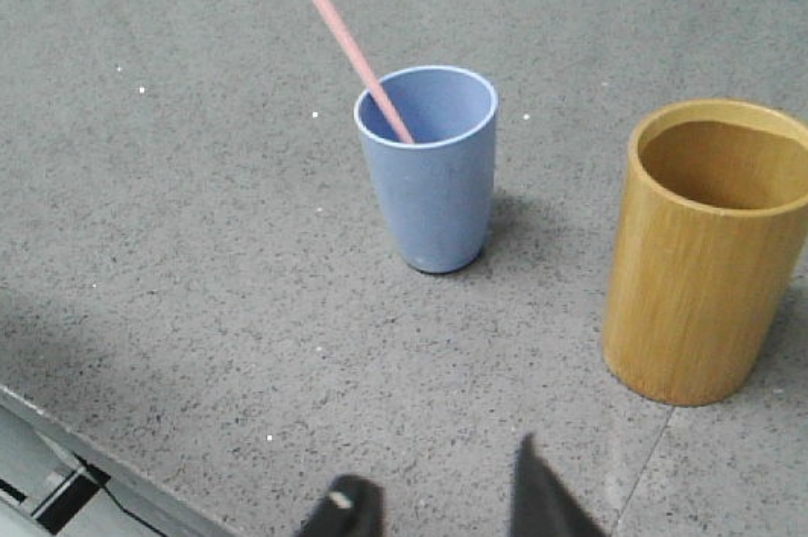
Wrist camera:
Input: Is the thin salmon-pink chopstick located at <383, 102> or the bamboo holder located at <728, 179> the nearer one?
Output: the bamboo holder
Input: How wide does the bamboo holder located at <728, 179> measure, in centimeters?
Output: roughly 7.6 cm
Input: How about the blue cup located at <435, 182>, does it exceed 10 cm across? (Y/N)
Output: N
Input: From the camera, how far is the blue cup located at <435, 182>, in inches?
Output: roughly 15.8 in
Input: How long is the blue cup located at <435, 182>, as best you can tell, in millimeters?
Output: roughly 120 mm
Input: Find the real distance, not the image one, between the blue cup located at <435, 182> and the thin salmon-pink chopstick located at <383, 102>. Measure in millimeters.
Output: roughly 59 mm
